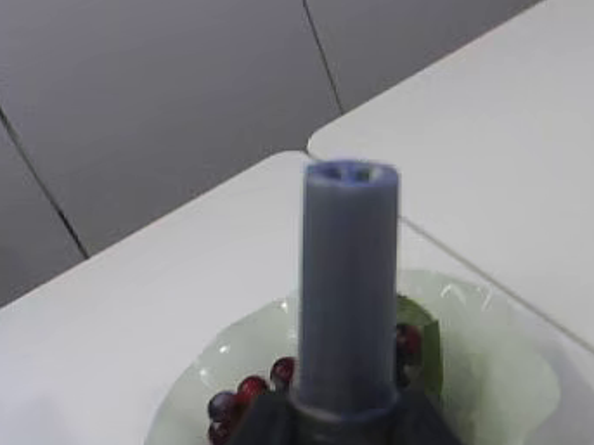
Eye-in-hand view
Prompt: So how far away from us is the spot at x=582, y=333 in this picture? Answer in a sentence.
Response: In this image, the depth of the spot at x=582, y=333 is roughly 49.2 cm.

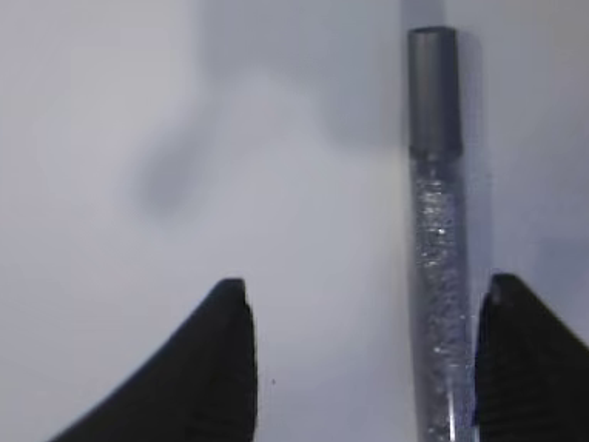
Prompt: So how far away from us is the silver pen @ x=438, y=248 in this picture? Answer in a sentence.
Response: In this image, the depth of the silver pen @ x=438, y=248 is roughly 19.3 cm.

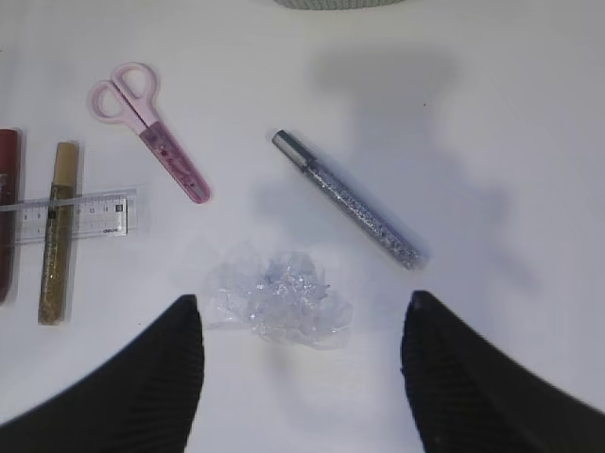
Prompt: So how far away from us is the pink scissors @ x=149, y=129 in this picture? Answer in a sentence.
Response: In this image, the depth of the pink scissors @ x=149, y=129 is roughly 33.9 cm.

